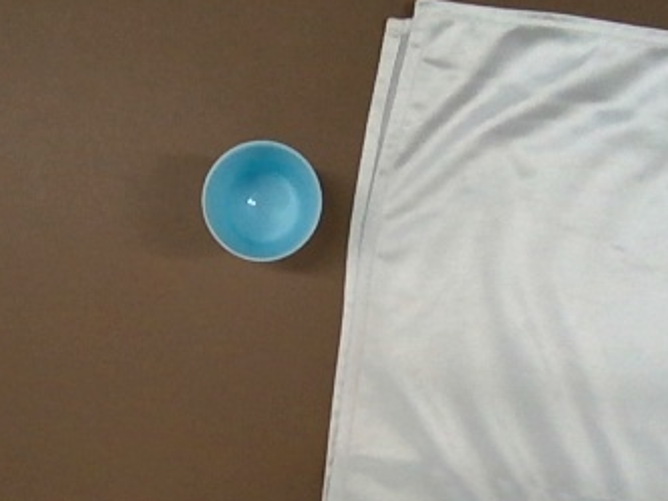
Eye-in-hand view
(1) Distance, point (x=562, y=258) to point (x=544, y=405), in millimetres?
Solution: 111 millimeters
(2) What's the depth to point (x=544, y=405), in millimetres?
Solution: 604 millimeters
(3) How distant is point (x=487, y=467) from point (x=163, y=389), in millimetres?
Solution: 257 millimeters
